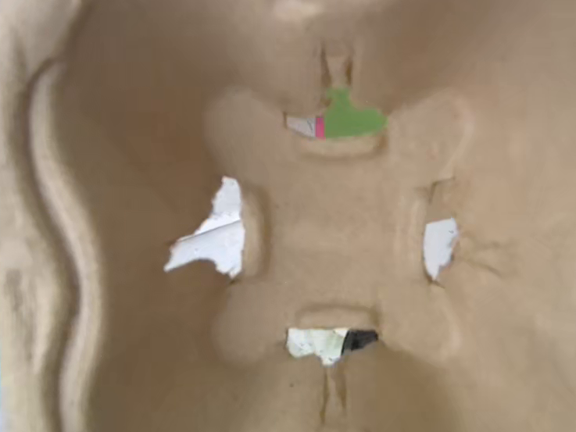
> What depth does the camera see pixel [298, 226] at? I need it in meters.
0.117 meters
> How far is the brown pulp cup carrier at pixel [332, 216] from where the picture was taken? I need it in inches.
4.5 inches
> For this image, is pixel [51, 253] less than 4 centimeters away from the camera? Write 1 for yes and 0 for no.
0
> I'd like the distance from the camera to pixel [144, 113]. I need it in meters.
0.096 meters
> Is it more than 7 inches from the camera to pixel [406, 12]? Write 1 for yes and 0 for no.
0
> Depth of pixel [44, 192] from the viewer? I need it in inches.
3.3 inches
